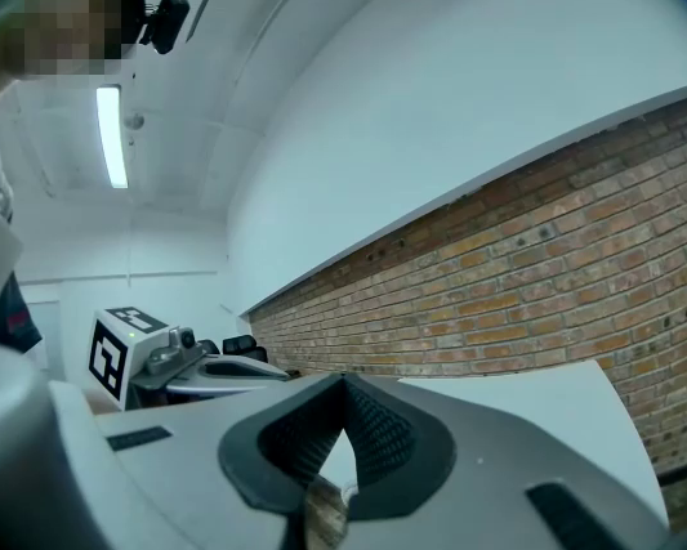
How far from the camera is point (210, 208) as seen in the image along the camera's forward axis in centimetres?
254.0

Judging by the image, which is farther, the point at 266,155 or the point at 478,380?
the point at 266,155

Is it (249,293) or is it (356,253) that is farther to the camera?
(249,293)

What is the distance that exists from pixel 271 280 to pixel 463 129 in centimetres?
156.0

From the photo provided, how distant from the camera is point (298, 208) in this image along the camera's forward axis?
122.6cm

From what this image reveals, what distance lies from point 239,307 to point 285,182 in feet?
5.962

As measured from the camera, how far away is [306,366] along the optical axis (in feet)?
4.951

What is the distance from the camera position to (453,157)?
53.9 centimetres

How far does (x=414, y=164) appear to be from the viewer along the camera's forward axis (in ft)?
2.112

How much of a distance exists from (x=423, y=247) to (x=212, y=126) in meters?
2.155

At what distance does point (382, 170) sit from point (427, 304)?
1.949ft

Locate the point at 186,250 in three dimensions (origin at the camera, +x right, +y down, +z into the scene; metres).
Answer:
(-2.221, -0.357, 2.336)

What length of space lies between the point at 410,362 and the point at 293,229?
1.064m

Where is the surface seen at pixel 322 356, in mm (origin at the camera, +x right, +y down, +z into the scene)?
(-150, 583, 1330)

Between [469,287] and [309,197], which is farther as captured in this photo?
[309,197]

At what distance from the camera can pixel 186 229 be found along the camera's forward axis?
239.0 cm

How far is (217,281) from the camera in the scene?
8.345 ft

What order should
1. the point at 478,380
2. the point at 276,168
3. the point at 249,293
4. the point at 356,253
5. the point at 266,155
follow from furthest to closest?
the point at 249,293 > the point at 266,155 > the point at 276,168 > the point at 356,253 > the point at 478,380

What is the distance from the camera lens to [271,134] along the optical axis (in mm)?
1553

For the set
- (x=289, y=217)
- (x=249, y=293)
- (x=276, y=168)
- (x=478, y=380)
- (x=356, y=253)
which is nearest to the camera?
(x=478, y=380)

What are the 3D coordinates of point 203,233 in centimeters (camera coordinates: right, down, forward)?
(-210.3, -62.6, 255.1)

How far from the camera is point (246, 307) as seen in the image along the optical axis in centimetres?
214.9

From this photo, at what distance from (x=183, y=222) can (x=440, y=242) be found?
3.273 metres
